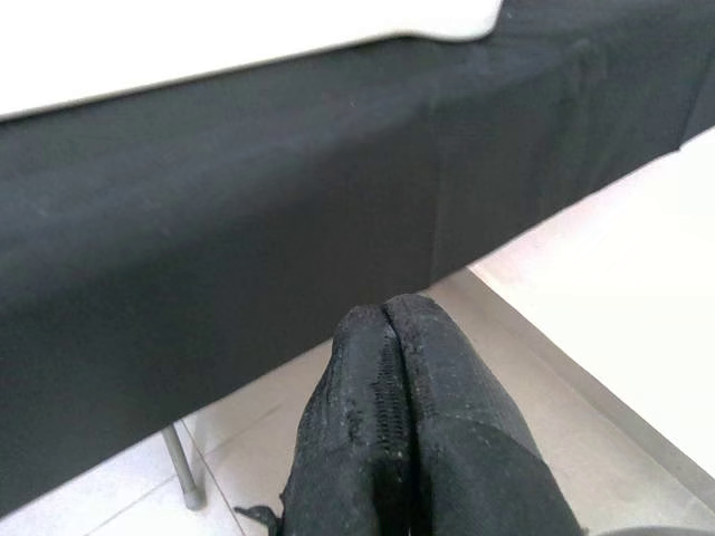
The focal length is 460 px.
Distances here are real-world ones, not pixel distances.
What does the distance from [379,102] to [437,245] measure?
12.1 centimetres

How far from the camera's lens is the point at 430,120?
256 millimetres

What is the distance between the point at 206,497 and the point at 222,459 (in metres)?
0.062

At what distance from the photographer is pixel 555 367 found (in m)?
0.908

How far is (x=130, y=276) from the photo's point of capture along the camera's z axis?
0.199m

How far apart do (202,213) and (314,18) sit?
0.134 metres

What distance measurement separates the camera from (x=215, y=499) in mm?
754

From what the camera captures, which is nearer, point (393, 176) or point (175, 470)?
point (393, 176)

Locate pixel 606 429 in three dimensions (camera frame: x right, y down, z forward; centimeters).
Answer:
(45.4, 30.4, 84.9)

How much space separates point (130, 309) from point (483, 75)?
0.231 meters

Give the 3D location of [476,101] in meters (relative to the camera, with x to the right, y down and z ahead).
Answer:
(0.067, -0.098, 0.269)

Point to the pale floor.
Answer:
(602, 289)

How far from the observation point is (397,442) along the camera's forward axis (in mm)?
61

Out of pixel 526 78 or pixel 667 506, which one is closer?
pixel 526 78

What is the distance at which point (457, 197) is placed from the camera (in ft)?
1.010

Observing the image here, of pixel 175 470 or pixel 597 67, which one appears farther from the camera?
pixel 175 470

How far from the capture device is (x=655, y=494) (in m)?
0.789

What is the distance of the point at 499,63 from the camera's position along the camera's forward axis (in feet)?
0.920
